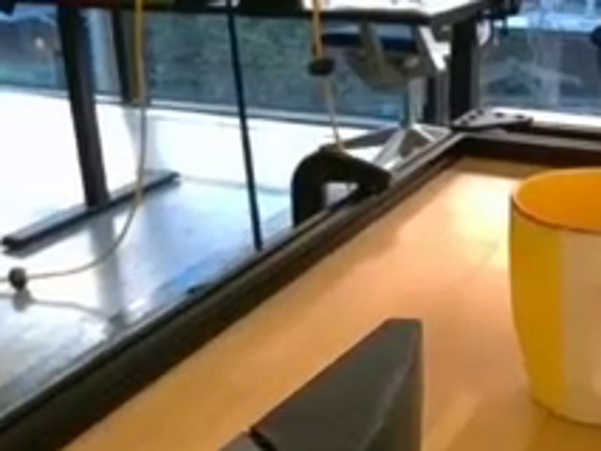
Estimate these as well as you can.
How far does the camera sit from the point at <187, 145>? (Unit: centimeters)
about 375.8 centimeters
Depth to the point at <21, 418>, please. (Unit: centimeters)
about 43.3 centimeters
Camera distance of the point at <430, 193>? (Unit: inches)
about 28.8 inches
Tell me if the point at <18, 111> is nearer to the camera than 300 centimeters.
no
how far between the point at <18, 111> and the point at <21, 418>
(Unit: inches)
about 168.9 inches
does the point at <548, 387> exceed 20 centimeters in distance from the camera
yes
